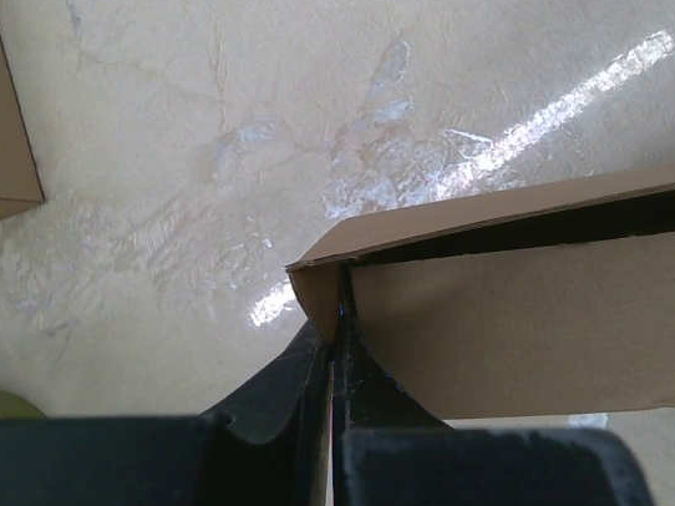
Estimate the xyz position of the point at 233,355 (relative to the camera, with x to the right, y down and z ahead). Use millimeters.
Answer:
(-55, 55, 263)

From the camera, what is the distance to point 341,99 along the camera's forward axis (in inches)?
9.41

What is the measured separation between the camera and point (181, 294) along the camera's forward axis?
271 mm

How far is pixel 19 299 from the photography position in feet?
0.994

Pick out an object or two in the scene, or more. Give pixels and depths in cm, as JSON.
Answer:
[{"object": "box", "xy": [554, 315], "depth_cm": 13.8}]

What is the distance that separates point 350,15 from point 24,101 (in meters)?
0.203

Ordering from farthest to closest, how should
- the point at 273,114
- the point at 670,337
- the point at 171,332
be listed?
the point at 171,332, the point at 273,114, the point at 670,337

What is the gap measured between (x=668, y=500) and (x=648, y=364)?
0.125 m

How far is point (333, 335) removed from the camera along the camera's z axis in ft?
0.402

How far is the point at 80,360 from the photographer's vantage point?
11.51 inches

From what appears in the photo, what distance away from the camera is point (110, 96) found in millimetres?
277

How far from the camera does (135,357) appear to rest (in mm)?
281

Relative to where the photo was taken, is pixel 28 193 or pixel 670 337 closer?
pixel 670 337

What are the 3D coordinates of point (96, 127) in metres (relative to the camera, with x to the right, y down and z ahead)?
(-0.137, -0.071, 0.281)

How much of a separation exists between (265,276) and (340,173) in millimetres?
66

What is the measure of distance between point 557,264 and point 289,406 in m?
0.094

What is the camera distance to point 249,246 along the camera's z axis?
25.8 cm

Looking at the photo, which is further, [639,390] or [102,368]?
[102,368]
